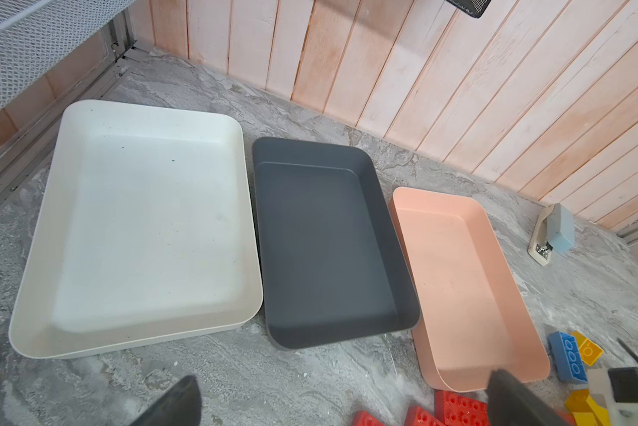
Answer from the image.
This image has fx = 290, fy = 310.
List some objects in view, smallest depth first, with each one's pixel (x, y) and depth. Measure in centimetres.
white plastic tray: [144, 234], 32.1 cm
dark gray plastic tray: [335, 268], 38.4 cm
pink plastic tray: [476, 321], 42.3 cm
blue toy brick: [570, 367], 42.3 cm
light blue block: [560, 223], 53.8 cm

